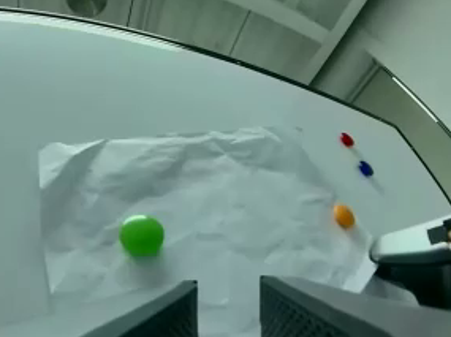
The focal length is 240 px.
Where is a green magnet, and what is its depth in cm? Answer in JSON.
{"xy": [143, 233], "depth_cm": 14.1}
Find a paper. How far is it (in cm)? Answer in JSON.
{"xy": [200, 206], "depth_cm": 19.5}
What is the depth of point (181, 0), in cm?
131.4
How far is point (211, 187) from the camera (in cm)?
21.3
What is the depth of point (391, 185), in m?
0.380
